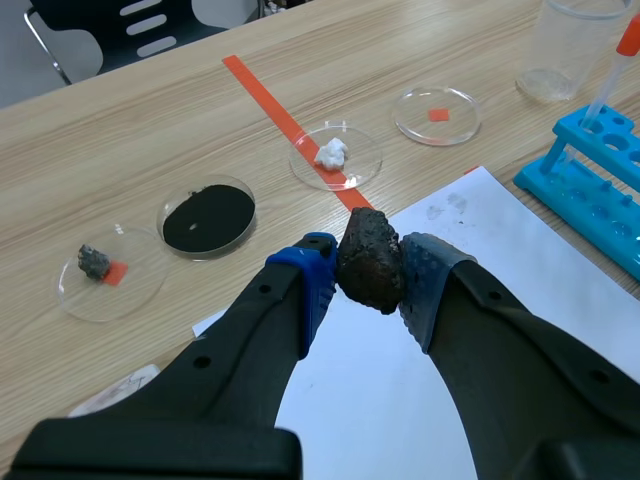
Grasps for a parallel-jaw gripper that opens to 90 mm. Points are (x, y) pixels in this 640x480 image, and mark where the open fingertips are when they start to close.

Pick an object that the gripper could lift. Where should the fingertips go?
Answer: [[75, 284], [119, 251]]

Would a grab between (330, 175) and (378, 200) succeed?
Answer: No

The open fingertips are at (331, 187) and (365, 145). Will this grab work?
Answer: No

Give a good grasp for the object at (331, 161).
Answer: [[307, 170], [355, 144]]

